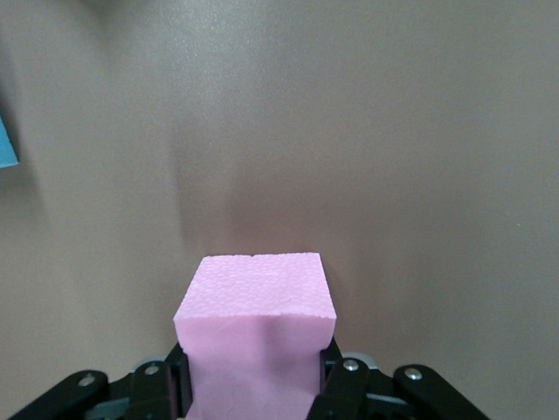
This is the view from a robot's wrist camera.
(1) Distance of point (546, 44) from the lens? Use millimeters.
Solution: About 153 millimeters
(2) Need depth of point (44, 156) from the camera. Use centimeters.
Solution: About 17 centimeters
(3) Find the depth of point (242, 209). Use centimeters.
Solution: About 17 centimeters
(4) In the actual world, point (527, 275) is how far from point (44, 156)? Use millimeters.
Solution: About 258 millimeters
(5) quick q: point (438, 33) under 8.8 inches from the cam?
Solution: Yep
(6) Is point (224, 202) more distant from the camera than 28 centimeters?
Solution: Nope
